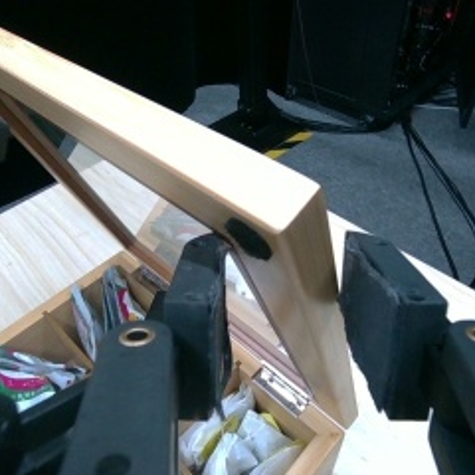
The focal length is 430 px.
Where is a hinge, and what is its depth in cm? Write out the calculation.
Pixel: (274, 382)
Endpoints: (259, 370), (303, 407)
Apparent span = √((303 - 259)² + (407 - 370)²) = 57 px
Real span ≈ 3.6 cm
Distance from the camera = focal length · real span / apparent span = 430 · 3.6 / 57 = 27.2 cm
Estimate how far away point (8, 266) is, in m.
0.46
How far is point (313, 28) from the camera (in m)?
1.59
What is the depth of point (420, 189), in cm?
147.9
